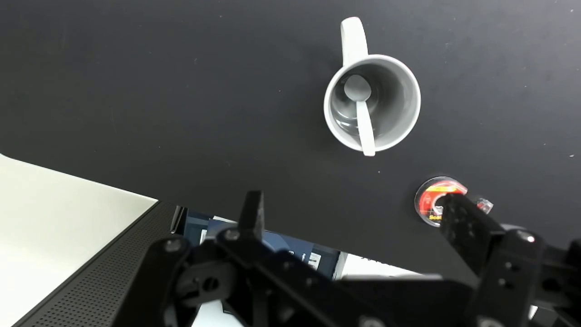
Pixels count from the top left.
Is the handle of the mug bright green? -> No, the handle is white.
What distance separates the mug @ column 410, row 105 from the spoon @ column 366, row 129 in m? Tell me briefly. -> Just about 0.045 m.
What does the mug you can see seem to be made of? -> Ceramic, by the look of it.
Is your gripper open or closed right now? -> It's open.
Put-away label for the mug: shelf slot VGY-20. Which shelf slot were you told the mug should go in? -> The mug should go in shelf slot VGY-20.
